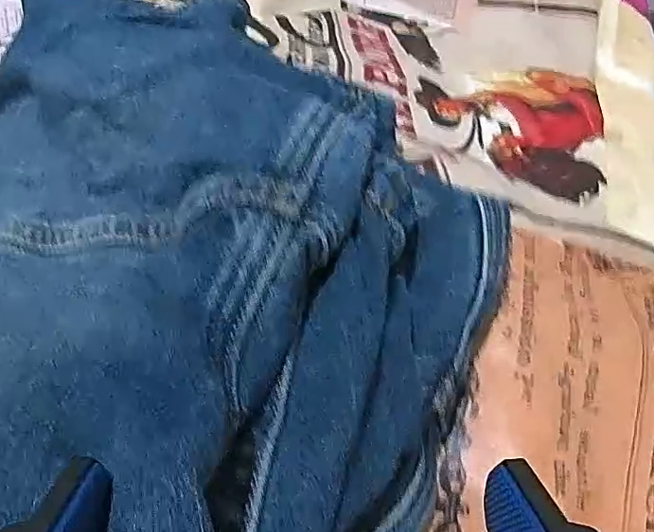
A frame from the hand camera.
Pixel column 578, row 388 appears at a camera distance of 20.2 centimeters.
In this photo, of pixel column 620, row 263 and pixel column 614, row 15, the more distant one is pixel column 614, row 15.
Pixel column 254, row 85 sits 19.9 centimeters from the camera.
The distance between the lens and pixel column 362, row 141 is 19.3 centimeters.
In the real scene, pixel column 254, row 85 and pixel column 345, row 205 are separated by 5.9 centimeters, point to point.
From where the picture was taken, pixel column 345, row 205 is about 17.8 centimeters away.
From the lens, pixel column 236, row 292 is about 15.2 centimeters away.
